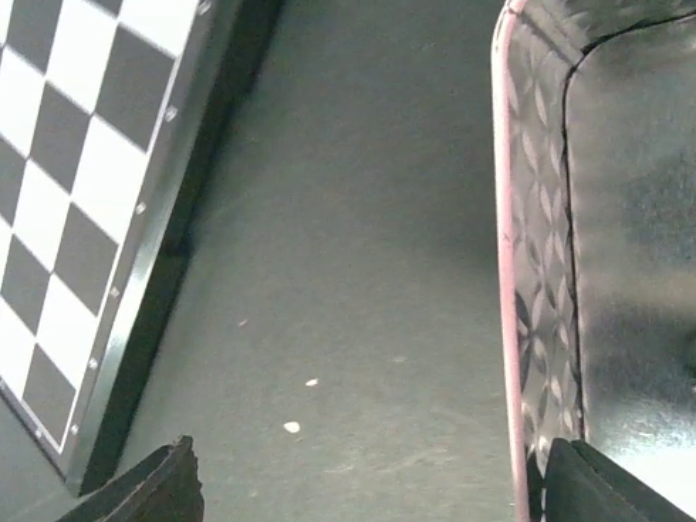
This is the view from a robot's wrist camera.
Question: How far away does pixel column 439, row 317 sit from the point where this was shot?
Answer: Depth: 13.8 cm.

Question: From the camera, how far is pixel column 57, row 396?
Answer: The depth is 21.5 cm.

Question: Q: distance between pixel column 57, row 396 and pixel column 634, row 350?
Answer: It's about 20.3 cm.

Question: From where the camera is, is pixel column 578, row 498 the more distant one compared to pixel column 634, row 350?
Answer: No

